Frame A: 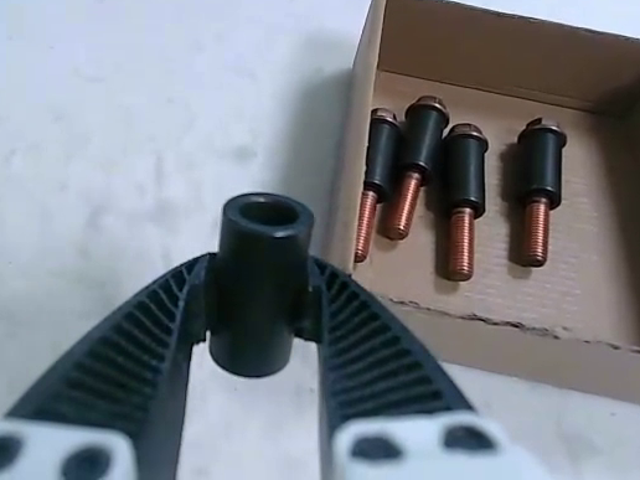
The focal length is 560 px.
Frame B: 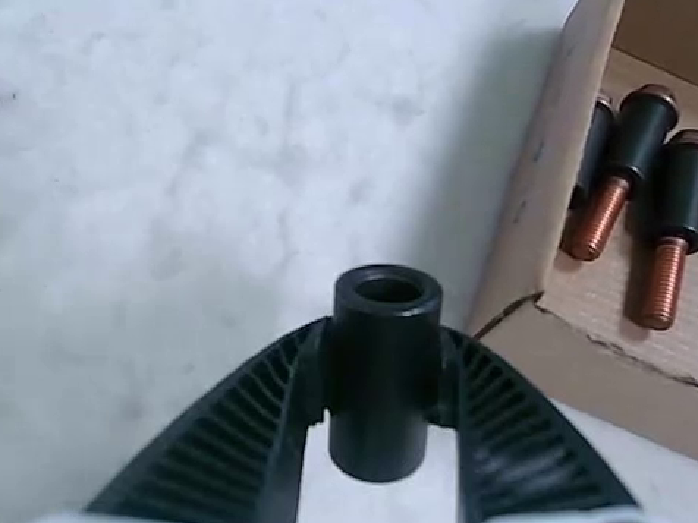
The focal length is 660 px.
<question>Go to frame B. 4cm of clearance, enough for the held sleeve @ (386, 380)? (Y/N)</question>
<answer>Y</answer>
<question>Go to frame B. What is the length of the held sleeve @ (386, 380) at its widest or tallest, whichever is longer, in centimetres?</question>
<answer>4.1</answer>
